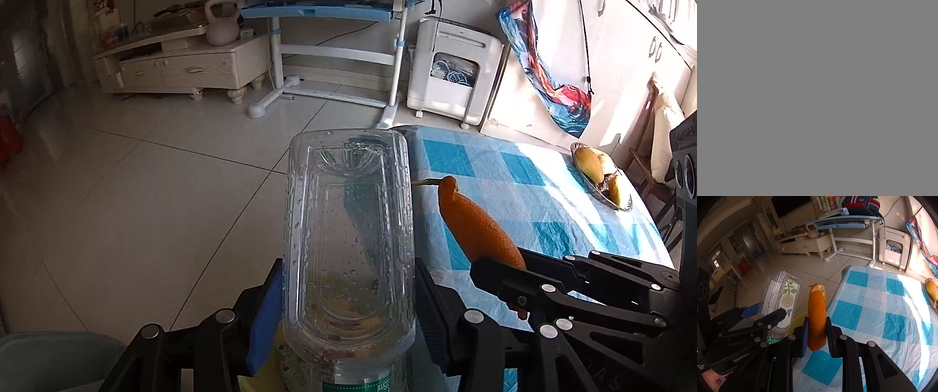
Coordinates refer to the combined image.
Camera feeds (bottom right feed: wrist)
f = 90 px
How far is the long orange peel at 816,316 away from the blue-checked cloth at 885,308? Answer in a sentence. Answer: That's roughly 6 inches.
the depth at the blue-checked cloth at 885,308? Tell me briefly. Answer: 6 inches or so.
